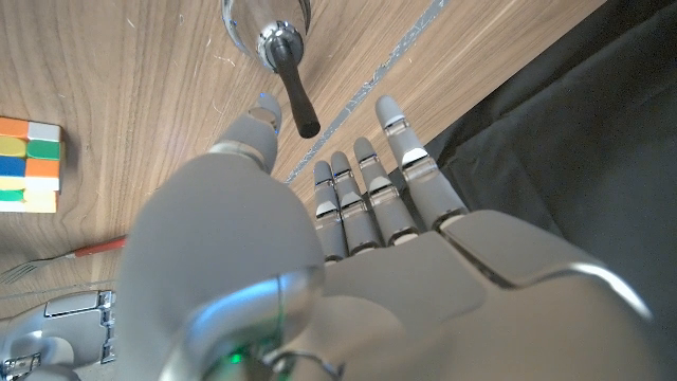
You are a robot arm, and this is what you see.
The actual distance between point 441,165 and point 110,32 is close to 529 mm.
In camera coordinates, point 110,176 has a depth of 294 mm.
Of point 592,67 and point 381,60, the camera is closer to point 381,60.
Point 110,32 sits 181 mm from the camera.
